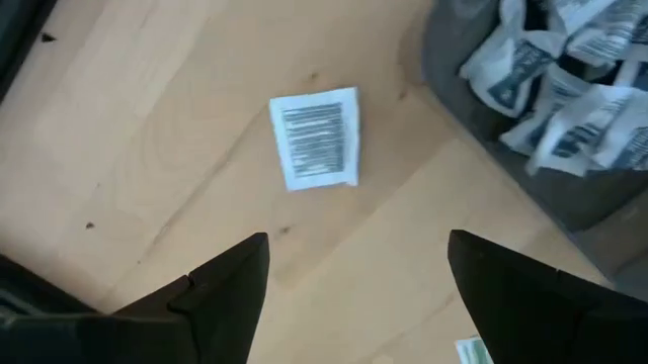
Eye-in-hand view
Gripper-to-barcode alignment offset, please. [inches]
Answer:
left 0.6; up 0.6
